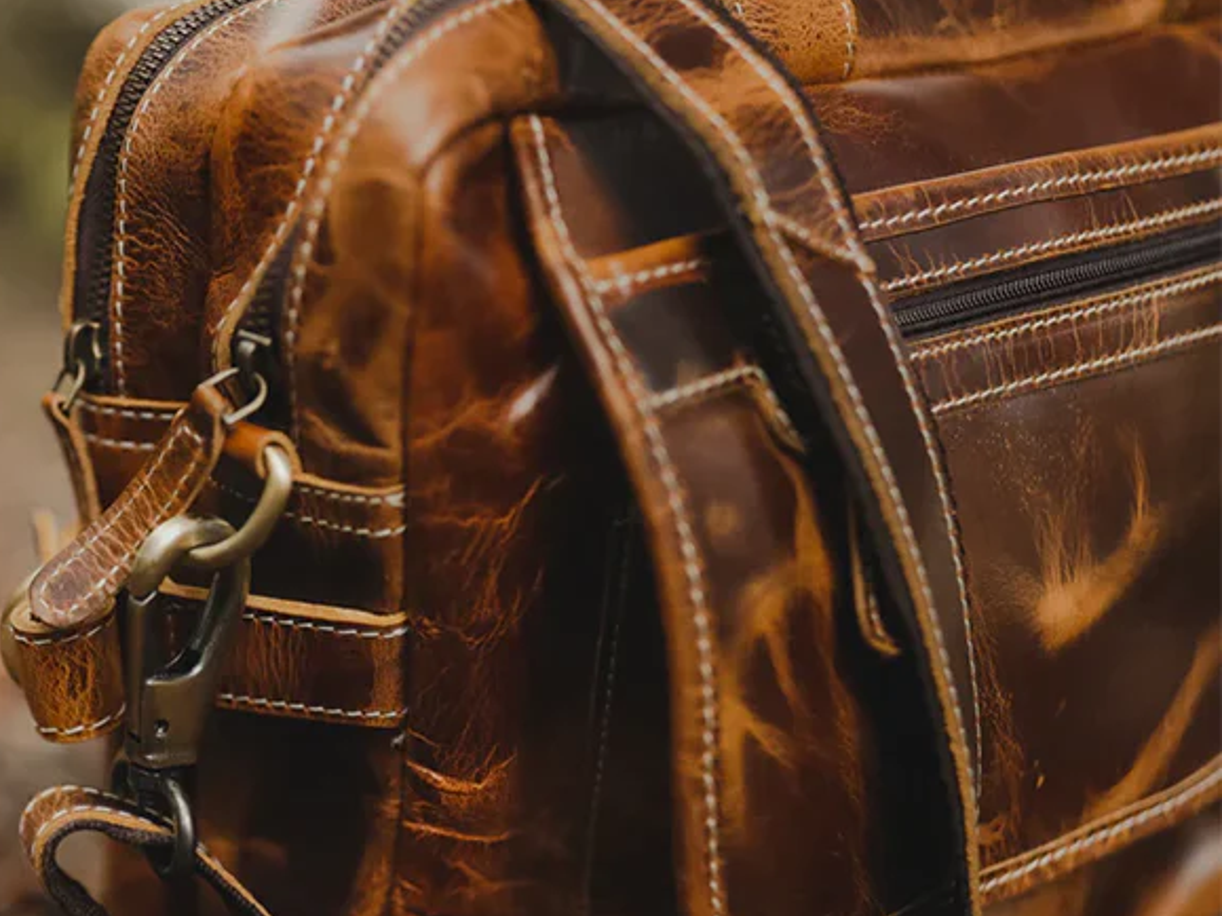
**Find the real distance, not the image one, between the metal d-ring at (256, 516) and the brass swivel hook clasp at (193, 663).**
3.6cm.

